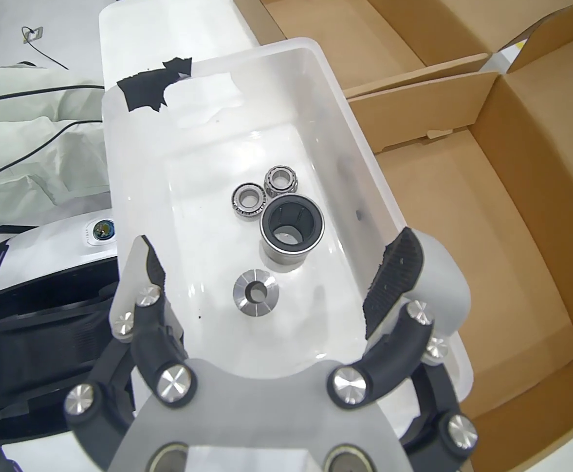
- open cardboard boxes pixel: <456, 197>
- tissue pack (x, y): not found
